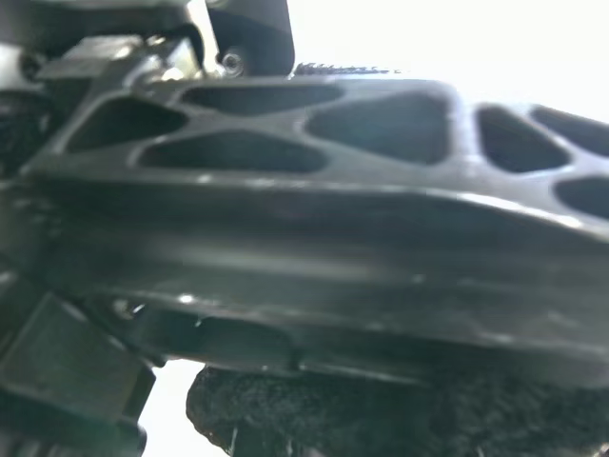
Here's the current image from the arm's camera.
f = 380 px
<question>I'm wondering how far the point at (554, 305) is from the point at (49, 307). [centimeters] A rough figure will do.</question>
<answer>7 centimeters</answer>
<question>camera to the point at (561, 293) distance pls
[centimeters] A rough figure will do.</question>
<answer>5 centimeters</answer>
<question>Can you tell how far the point at (78, 338) is from the camera in centimeters? A rough figure will do.</question>
<answer>6 centimeters</answer>
<question>What distance is the point at (93, 364) from the camera at in centimeters? A rough figure will do.</question>
<answer>7 centimeters</answer>
<question>Please estimate how far the point at (110, 68) lies from the point at (78, 338). [centimeters] A rough figure will do.</question>
<answer>5 centimeters</answer>
<question>Find the real distance, not the image one, between the point at (561, 293) and the point at (59, 324). [centimeters] A rough figure will do.</question>
<answer>7 centimeters</answer>
<question>What's the camera's distance to the point at (49, 307) in centimeters? A rough figure will do.</question>
<answer>6 centimeters</answer>
<question>Would the point at (110, 68) be more than 10 centimeters from the camera in this shot? Yes or no?</question>
<answer>no</answer>
